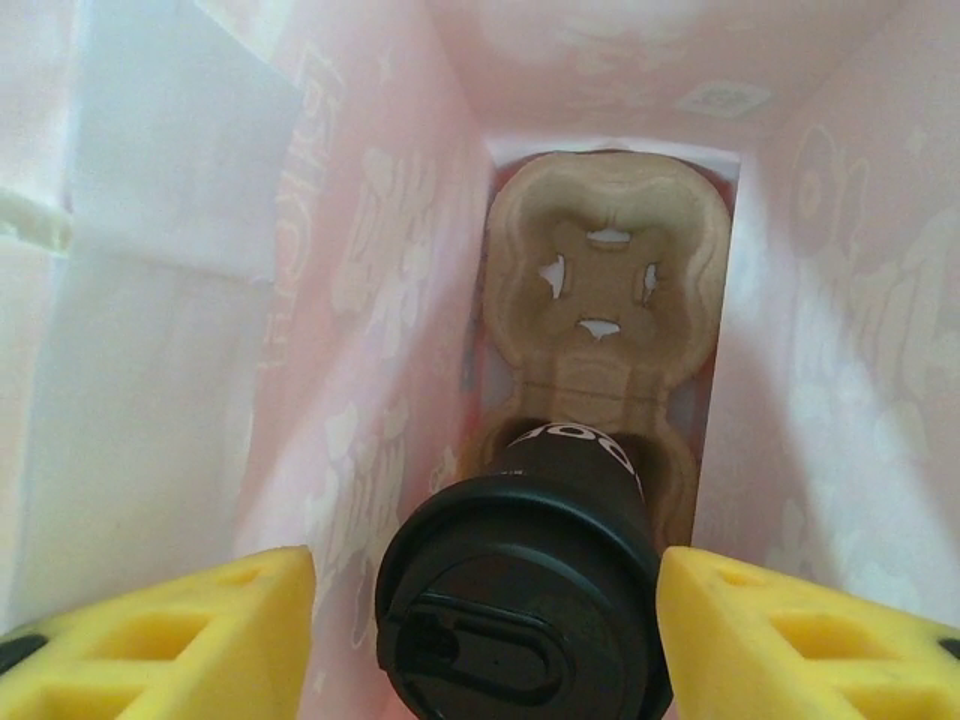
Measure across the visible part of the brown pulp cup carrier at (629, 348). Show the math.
Physical span ≈ 9.8 cm
Opposite edges: (487, 333), (712, 358)
Span in pixels = √((712 - 487)² + (358 - 333)²) = 226 px
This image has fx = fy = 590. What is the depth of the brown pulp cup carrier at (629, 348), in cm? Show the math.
Depth = focal length · physical span / span in pixels = 590 · 9.8 / 226 = 25.6 cm
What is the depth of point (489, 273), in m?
0.263
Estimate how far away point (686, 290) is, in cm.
24.5
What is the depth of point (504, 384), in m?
0.284
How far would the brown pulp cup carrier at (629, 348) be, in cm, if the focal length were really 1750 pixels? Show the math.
Depth = focal length · physical span / span in pixels = 1750 · 9.8 / 226 = 75.9 cm
